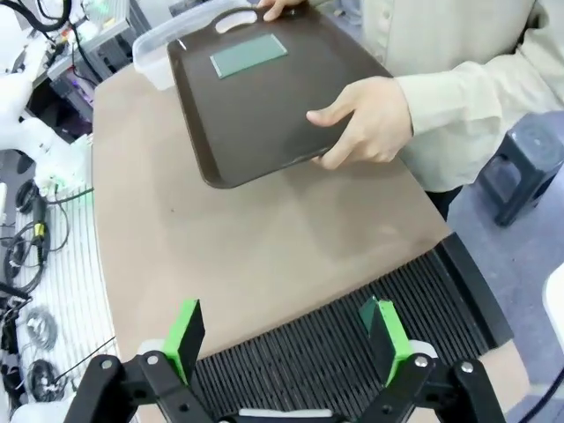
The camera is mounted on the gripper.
The rack at pixel column 352, row 353 lies at roughly 39.8 centimeters from the camera.
Seen from the camera, the PCB at pixel column 248, row 55 lies at a depth of 48.3 centimeters.
The depth of the point at column 131, row 214 is 59.6 centimeters.
How much farther the point at column 359, row 397 is than the point at column 103, row 384 from the camera: 29.2 centimeters.
The point at column 325, row 391 lies at roughly 38.4 centimeters from the camera.
As for the point at column 534, row 313 and the point at column 390, row 101, the farther away is the point at column 534, row 313.
Measured in 3D, the distance from the PCB at pixel column 248, row 55 to the rack at pixel column 352, row 353 is 49.3 centimeters.
Relative to the camera, the point at column 240, row 202 sits at a depth of 55.2 centimeters.
